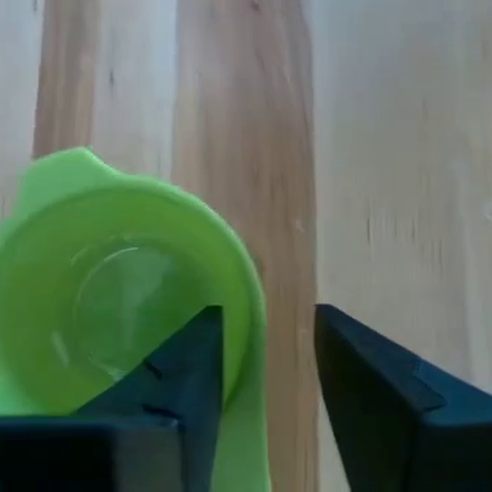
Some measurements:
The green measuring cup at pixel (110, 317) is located 4.7 centimeters from the end effector's fingertips.
